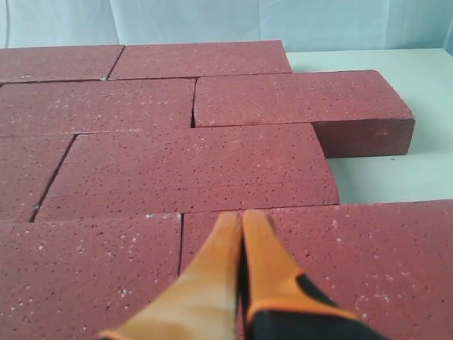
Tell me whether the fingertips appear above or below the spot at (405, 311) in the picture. above
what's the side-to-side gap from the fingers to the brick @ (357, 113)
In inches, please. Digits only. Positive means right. 5
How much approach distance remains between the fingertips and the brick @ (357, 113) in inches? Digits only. 11
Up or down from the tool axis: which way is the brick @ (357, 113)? down
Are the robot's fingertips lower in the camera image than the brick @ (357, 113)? yes
